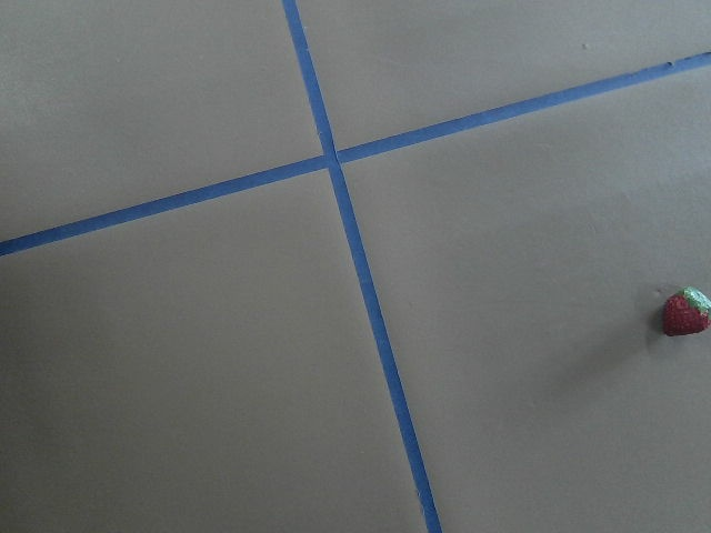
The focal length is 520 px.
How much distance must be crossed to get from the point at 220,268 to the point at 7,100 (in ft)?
0.666

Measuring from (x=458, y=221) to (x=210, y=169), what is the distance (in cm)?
18.7

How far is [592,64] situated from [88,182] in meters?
0.386

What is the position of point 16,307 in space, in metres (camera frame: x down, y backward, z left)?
(0.027, -0.375, 0.247)

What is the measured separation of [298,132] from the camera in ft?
1.258

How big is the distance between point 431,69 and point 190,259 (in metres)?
0.228

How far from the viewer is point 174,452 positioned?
1.218 ft

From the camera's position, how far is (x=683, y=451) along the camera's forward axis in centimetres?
37.6

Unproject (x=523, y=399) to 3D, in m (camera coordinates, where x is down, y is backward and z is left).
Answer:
(0.095, -0.377, -0.122)

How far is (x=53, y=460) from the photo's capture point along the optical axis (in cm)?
37.0

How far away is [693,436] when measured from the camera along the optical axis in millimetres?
377

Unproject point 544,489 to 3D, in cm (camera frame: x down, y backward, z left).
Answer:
(15.9, -37.4, -13.7)

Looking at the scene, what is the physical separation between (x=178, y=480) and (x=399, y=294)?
0.208 m

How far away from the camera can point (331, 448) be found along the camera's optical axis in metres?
0.373

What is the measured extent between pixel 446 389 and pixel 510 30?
0.273 metres

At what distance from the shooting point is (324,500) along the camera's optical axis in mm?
372

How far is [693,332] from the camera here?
1.178 ft

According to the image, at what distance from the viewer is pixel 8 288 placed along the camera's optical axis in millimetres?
375
